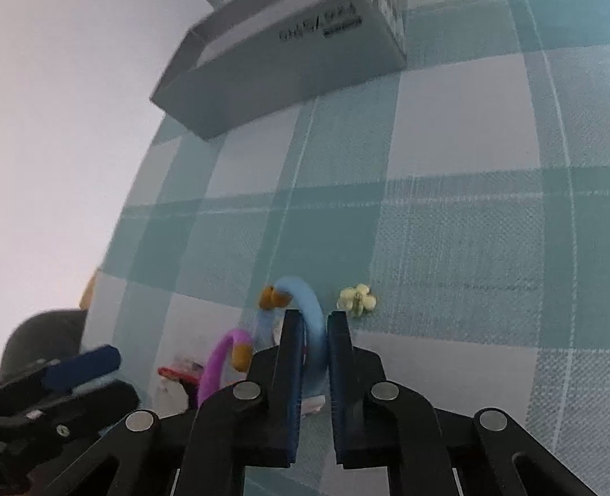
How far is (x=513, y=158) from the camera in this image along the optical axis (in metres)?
0.126

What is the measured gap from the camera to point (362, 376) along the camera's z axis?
87 mm

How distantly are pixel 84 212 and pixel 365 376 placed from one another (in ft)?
3.334

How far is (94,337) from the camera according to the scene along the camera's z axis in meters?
0.278

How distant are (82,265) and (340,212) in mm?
964

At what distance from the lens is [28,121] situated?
679 millimetres

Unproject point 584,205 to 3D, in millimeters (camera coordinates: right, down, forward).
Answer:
(106, -15, 101)

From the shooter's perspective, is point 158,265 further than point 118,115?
No

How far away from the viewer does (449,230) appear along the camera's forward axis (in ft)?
0.443

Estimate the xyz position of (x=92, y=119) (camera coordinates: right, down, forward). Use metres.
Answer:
(-0.623, -0.363, 0.833)

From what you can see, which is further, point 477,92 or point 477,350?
point 477,92

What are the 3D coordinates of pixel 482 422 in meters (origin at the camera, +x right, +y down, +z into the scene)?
(0.038, 0.039, 0.063)

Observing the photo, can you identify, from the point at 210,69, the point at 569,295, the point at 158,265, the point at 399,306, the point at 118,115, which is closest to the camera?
the point at 569,295

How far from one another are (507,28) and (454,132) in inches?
3.30

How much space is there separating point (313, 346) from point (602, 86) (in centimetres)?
17.1

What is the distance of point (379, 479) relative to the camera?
0.370 feet

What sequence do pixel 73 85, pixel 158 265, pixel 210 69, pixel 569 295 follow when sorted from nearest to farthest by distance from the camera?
1. pixel 569 295
2. pixel 210 69
3. pixel 158 265
4. pixel 73 85

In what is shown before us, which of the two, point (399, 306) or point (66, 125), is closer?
point (399, 306)

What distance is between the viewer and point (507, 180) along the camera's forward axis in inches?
4.94

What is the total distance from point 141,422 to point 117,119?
1.069m

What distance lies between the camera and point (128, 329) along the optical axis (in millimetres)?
246

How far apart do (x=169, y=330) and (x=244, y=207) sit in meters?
0.096

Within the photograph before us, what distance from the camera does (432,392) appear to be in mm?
116
